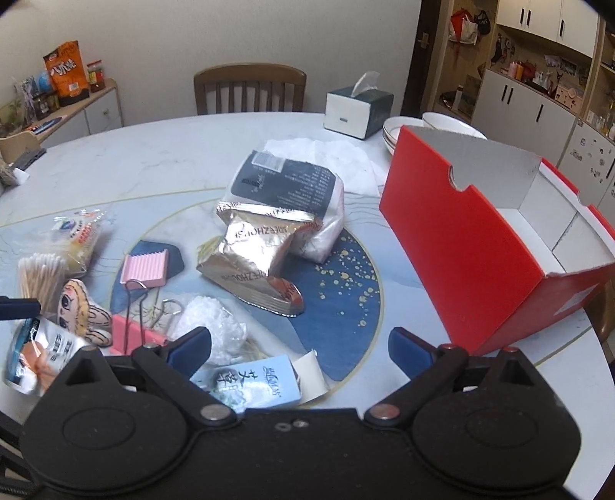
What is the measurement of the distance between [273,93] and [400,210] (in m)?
1.002

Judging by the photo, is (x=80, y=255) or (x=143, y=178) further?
(x=143, y=178)

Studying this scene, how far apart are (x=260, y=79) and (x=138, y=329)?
3.610 ft

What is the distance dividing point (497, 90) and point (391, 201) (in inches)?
92.98

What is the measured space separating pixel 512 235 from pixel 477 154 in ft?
0.686

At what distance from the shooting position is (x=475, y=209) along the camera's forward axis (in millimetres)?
177

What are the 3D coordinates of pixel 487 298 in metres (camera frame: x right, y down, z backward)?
(0.130, 0.025, -0.169)

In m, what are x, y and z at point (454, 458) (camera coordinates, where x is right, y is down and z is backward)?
(0.029, 0.037, -0.038)

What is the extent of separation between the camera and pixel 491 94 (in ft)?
5.447

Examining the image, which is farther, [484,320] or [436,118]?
[436,118]

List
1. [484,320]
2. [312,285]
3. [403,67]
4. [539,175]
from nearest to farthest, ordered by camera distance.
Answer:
[484,320]
[312,285]
[539,175]
[403,67]

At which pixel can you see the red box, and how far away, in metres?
[472,246], 0.183 metres

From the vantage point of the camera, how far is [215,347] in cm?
17.7

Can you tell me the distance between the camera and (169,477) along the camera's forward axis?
36 millimetres

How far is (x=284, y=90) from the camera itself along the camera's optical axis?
99.3 centimetres

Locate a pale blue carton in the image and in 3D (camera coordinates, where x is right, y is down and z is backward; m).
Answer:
(253, 380), at (-0.027, 0.067, -0.152)

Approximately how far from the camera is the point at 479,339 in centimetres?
17.7

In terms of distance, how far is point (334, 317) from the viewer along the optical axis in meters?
0.225

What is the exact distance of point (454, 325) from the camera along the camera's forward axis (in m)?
0.208
